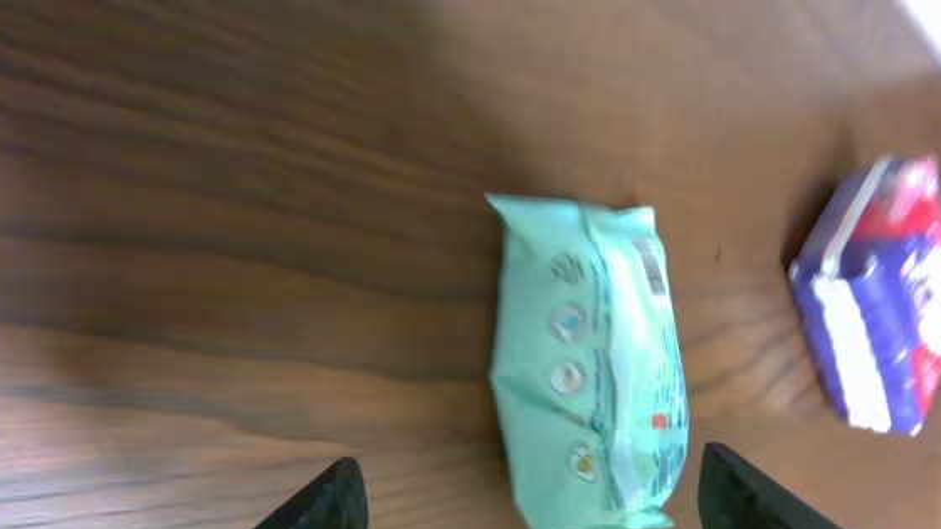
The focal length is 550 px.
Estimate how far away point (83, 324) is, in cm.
12.0
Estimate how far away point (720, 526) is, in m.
0.085
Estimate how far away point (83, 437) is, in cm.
12.0
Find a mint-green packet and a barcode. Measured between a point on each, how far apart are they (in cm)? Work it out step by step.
Mint-green packet: pixel (585, 368), depth ≈ 17.6 cm
Barcode: pixel (642, 244), depth ≈ 19.6 cm
Difference in the image plane ≈ 4.8 cm
Depth difference = 19.6 - 17.6 = 2.0 cm
Distance = √(difference in the image plane² + depth difference²) = √(4.8² + 2.0²) = 5.2 cm
